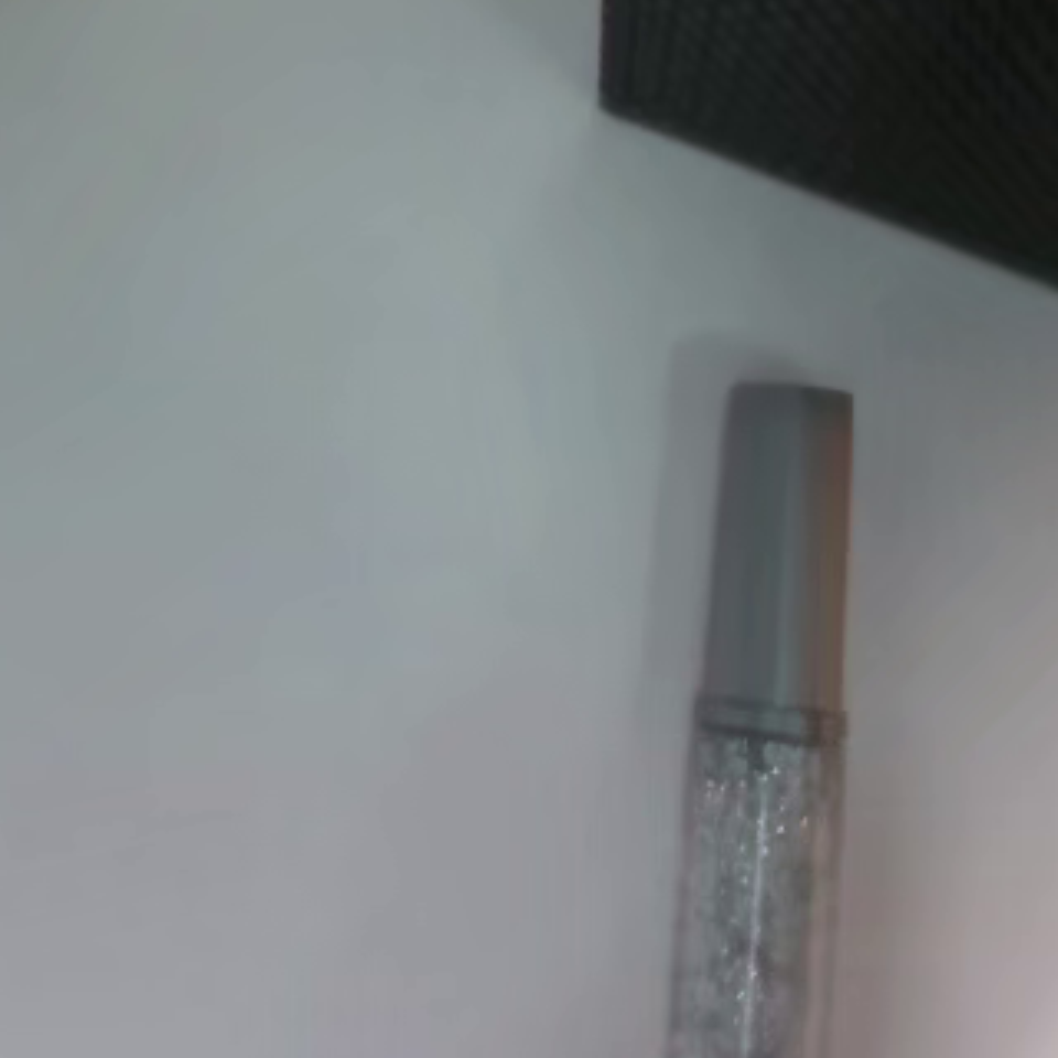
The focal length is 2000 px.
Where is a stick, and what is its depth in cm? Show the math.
Location: (755, 752)
Opposite edges: (693, 729), (845, 740)
Size in pixels = √((845 − 693)² + (740 − 729)²) = 152 px
True size ≈ 1.4 cm
Depth = focal length × true size / size in pixels = 2000 × 1.4 / 152 = 18.4 cm
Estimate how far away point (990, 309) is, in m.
0.197
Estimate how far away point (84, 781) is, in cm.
20.5
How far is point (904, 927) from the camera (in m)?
0.190
